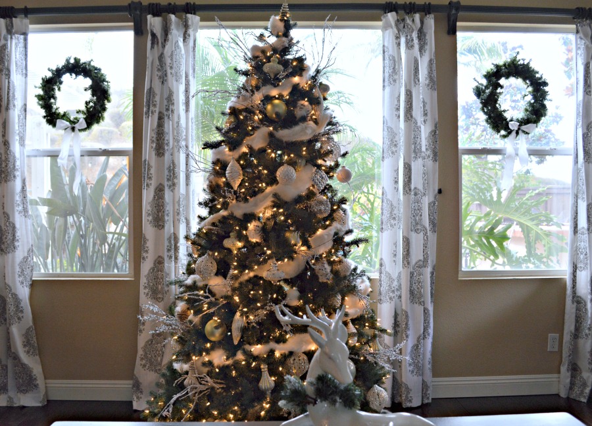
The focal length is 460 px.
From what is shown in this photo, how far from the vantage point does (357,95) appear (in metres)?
3.18

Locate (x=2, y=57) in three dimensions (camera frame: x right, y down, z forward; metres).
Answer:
(-1.88, -1.00, 2.96)

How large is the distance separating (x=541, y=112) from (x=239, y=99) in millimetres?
2126

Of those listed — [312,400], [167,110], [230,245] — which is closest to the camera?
[312,400]

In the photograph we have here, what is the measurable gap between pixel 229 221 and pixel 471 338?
2.03 m

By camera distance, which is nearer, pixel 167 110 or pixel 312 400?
pixel 312 400

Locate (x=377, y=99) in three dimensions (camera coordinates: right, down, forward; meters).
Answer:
(0.57, -0.79, 3.19)

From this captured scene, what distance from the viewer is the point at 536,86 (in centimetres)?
304

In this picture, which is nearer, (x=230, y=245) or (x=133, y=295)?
(x=230, y=245)

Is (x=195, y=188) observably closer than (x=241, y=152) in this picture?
No

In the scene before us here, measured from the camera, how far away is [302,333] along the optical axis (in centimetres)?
193

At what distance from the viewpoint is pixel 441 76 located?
310 centimetres

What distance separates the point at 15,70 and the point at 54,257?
1.24 metres

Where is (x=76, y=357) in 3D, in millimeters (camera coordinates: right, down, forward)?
(-1452, 954, 3049)

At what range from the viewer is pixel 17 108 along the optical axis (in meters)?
2.98

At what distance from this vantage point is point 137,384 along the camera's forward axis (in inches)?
115

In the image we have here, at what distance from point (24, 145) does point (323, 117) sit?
2151 millimetres

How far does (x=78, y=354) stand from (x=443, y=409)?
239 cm

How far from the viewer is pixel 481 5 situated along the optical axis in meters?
3.09

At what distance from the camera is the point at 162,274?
9.61 feet

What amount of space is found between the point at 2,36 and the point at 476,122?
3.18m

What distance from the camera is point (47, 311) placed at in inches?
120

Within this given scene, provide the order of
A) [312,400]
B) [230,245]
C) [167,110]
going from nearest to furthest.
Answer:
1. [312,400]
2. [230,245]
3. [167,110]
